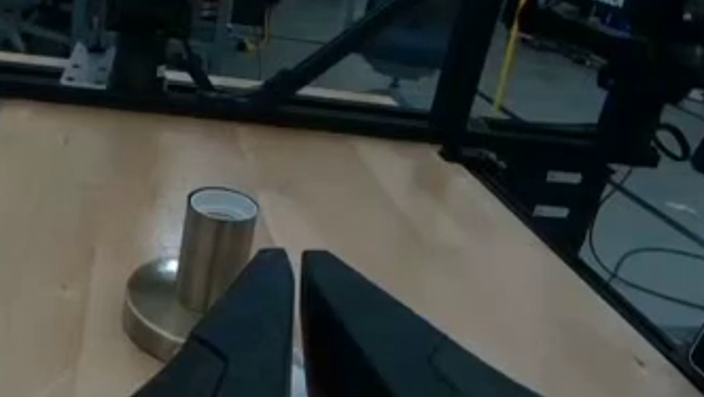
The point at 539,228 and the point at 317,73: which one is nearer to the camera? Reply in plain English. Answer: Going with the point at 539,228.
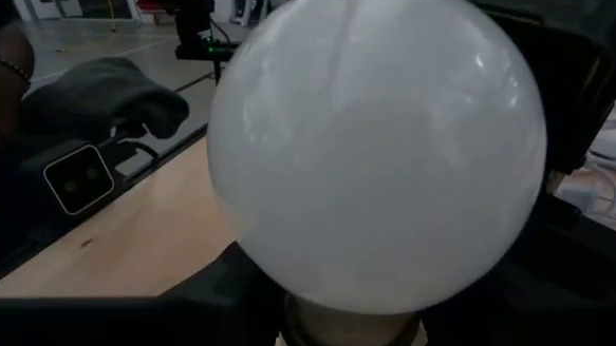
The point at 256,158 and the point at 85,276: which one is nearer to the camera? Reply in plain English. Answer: Going with the point at 256,158.
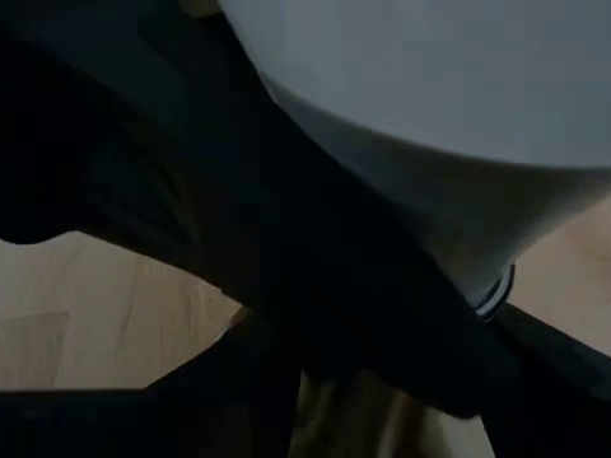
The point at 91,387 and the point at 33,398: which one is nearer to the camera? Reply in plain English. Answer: Going with the point at 33,398.
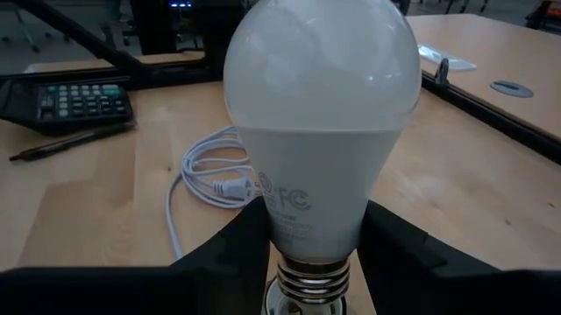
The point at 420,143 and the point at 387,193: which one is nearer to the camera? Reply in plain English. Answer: Going with the point at 387,193.
